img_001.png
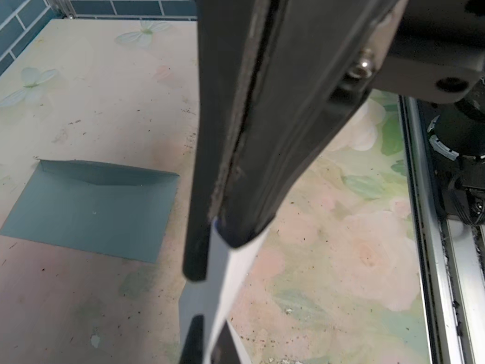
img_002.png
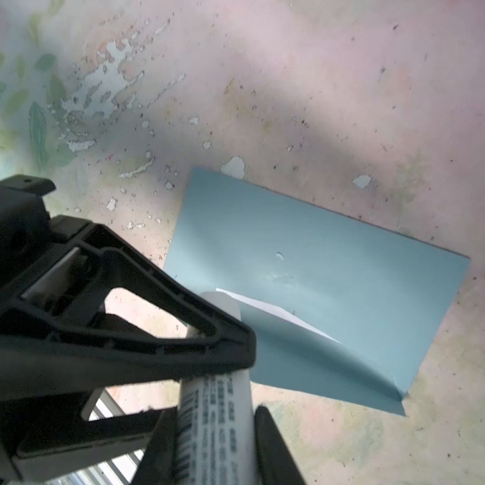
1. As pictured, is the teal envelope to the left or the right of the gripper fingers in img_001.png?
left
